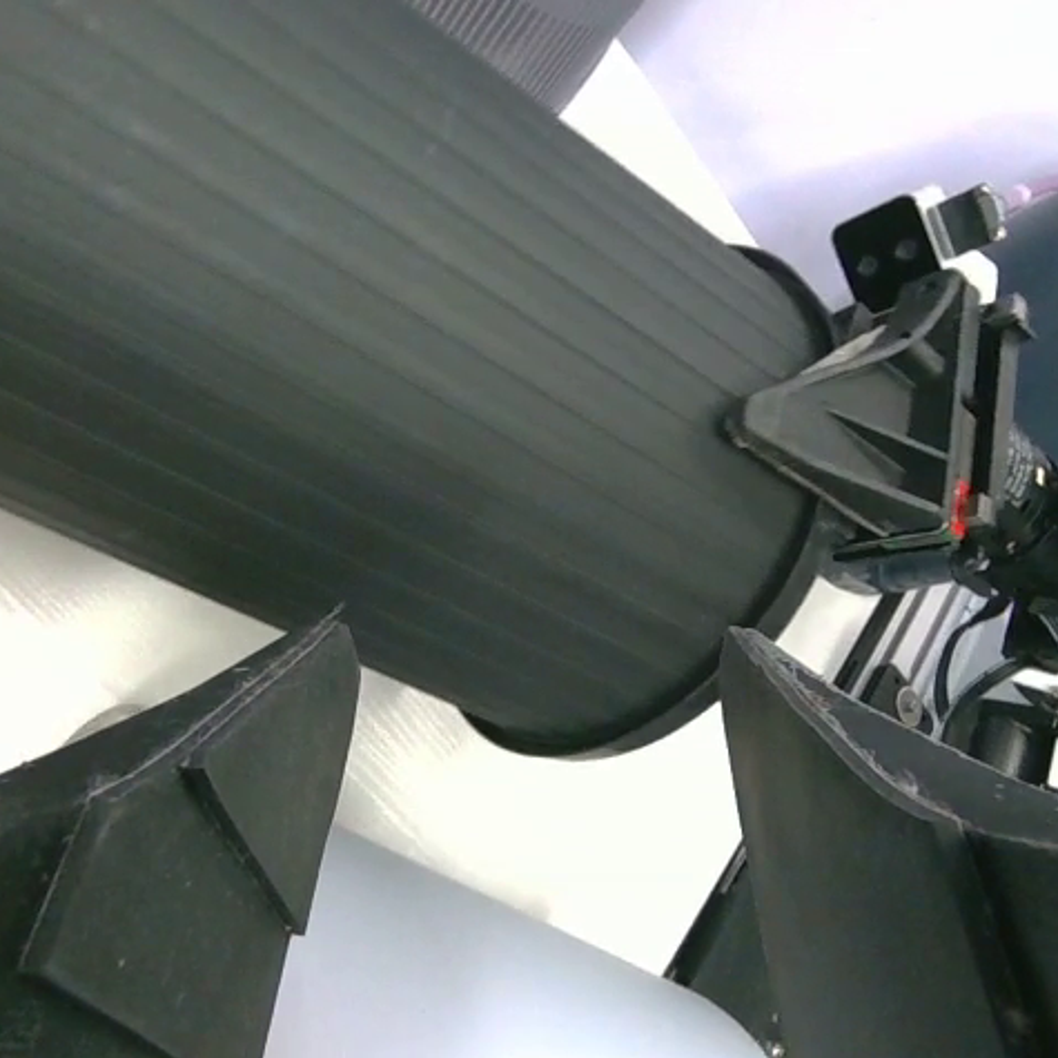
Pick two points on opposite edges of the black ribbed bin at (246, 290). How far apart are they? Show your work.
Actual span ≈ 16.3 cm
Opposite edges: (209, 596), (461, 52)
Span in the image = √((461 − 209)² + (596 − 52)²) = 600 px
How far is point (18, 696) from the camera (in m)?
0.355
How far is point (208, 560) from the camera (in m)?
0.238
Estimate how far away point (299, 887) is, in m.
0.119
